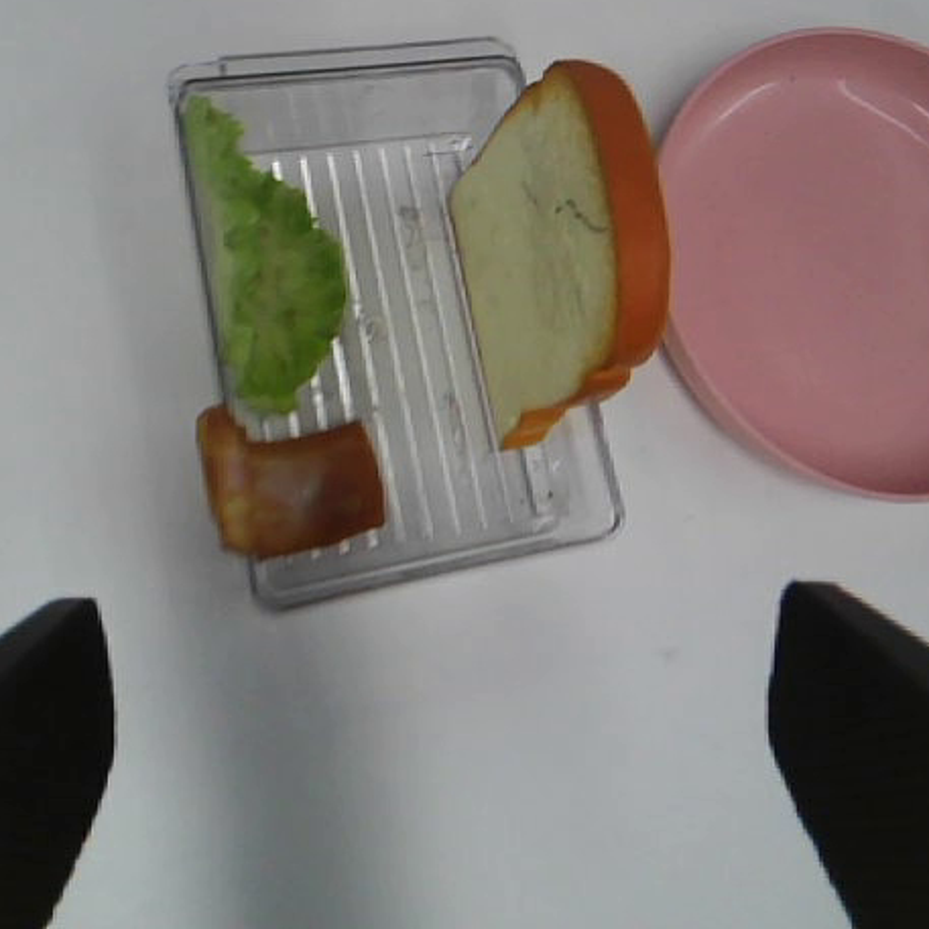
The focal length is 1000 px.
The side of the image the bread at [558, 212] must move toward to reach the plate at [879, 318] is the right.
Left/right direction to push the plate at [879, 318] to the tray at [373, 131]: left.
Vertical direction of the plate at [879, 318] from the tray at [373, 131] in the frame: down
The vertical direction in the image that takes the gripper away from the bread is down.
